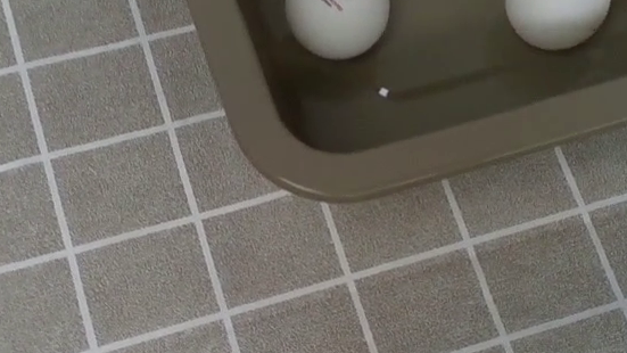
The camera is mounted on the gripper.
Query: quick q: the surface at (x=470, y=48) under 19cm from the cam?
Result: no
